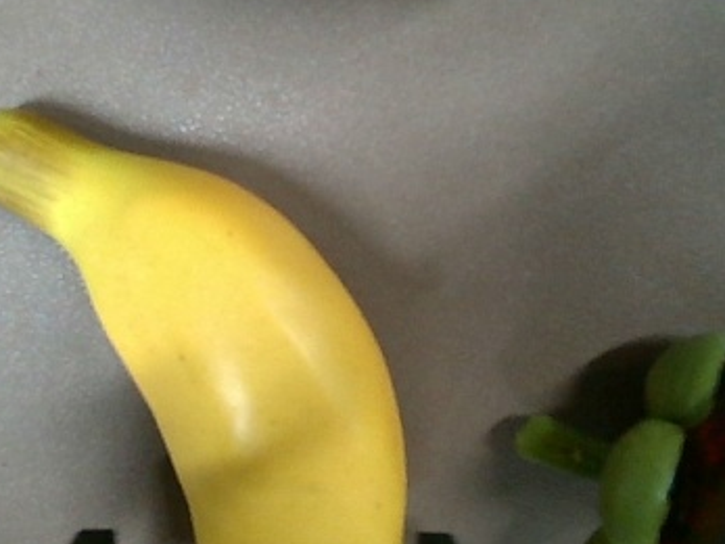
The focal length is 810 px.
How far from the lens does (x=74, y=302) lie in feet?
0.514

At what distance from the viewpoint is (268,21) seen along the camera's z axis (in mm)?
142

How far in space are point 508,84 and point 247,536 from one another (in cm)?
8.8

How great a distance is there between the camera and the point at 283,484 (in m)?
0.125

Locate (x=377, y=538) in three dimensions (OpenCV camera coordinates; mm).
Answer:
(2, 43, 131)

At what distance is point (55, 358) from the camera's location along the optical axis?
0.160 meters

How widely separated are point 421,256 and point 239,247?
4.0 cm

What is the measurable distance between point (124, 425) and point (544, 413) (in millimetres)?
84

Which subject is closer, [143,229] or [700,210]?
[143,229]

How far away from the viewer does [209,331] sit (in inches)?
4.87

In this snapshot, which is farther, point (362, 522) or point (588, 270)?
point (588, 270)

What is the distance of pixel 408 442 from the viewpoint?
0.530ft

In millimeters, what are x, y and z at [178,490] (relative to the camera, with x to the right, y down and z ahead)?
(-39, 46, 167)

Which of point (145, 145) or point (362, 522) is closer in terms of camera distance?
point (362, 522)

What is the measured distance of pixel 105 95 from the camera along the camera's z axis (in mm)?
146

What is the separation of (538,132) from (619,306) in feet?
0.118

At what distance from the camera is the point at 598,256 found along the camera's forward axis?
15.1 centimetres

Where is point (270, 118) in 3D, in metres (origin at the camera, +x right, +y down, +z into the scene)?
(-0.017, -0.028, 0.146)

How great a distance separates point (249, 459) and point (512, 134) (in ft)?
0.237

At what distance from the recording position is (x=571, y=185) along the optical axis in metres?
0.148

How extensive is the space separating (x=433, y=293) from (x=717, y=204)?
0.053 m
